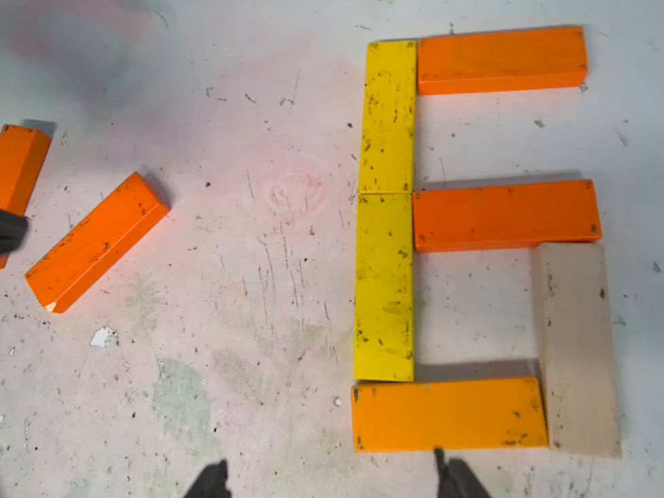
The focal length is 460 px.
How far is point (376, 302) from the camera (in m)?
0.235
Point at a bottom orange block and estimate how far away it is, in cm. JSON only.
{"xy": [447, 417], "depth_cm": 21.4}
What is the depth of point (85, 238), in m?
0.280
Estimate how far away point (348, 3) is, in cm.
30.8
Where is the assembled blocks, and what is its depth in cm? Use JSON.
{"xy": [386, 220], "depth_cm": 24.6}
